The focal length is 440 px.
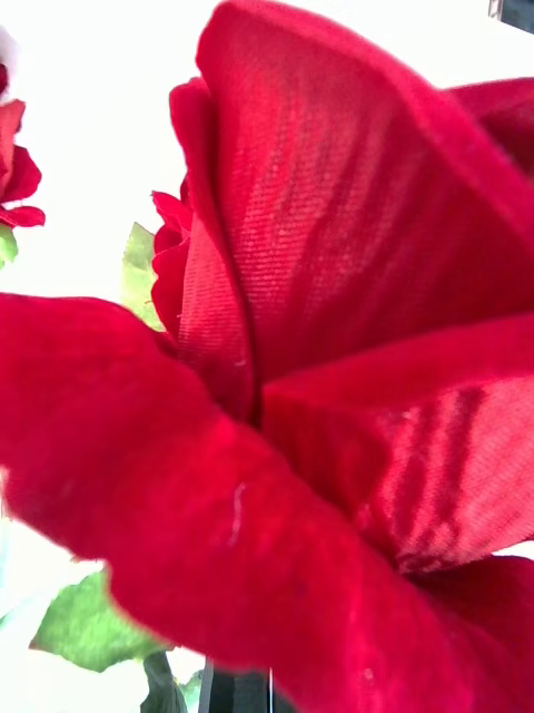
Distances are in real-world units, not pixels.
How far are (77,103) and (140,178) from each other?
0.05 meters

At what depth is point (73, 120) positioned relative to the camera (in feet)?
0.74

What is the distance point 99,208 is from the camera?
23.8 cm

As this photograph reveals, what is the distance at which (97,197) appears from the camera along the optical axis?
237 millimetres

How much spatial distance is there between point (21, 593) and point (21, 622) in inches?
0.72

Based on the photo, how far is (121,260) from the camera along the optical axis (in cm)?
24.1

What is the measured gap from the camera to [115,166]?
0.24 m

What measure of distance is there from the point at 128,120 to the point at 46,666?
319 mm

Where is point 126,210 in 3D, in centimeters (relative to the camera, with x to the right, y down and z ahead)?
(-7.4, -8.2, 24.0)

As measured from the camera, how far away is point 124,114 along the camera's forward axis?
23.2cm

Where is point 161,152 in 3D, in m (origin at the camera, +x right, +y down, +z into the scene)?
(-0.055, -0.113, 0.239)

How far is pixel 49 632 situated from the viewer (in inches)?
10.07

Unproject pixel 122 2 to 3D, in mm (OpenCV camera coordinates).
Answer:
(-70, -179, 218)

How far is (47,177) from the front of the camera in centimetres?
23.1

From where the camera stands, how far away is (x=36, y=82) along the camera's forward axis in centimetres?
21.9
